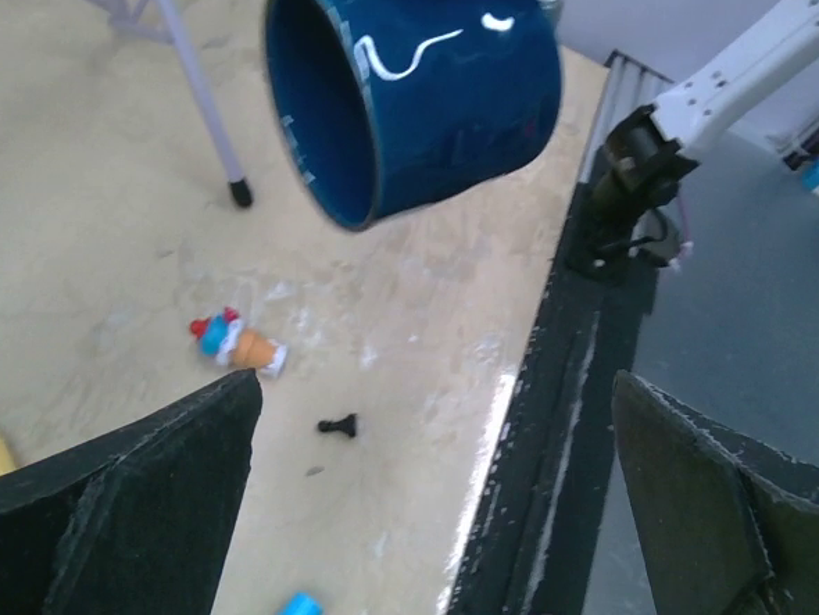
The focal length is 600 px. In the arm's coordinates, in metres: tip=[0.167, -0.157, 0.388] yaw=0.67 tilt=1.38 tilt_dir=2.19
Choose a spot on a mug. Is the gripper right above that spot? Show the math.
Mug: at (425, 79)
Where the gripper would land: (323, 553)
Gap right in the picture ≈ -0.010 m, ignoring height (the point only appears right of the landing spot because of the viewpoint)
Gap up in the picture ≈ 0.084 m
Picture right, in the arm's axes = (cos(yaw), sin(yaw)) = (cos(0.67), sin(0.67)) = (0.784, 0.621)
Picture up, in the arm's axes = (-sin(yaw), cos(yaw)) = (-0.621, 0.784)
Move = gap right × picture right + gap up × picture up = -0.010 × (0.784, 0.621) + 0.084 × (-0.621, 0.784) = (-0.060, 0.060) m
Goal = tip + move = (0.167, -0.157) + (-0.060, 0.060) = (0.107, -0.097) m
Length of the move = √((-0.060)² + 0.060²) = 0.085 m
Lined up (within 0.02 m)? 0.085 ≥ 0.02, so no
